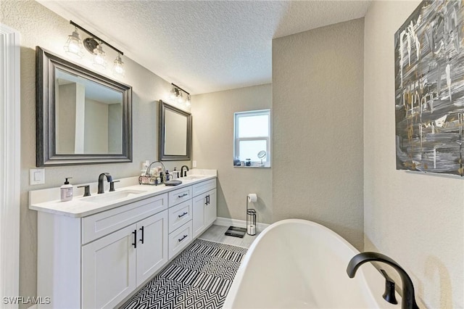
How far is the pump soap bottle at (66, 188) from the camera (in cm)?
136.2
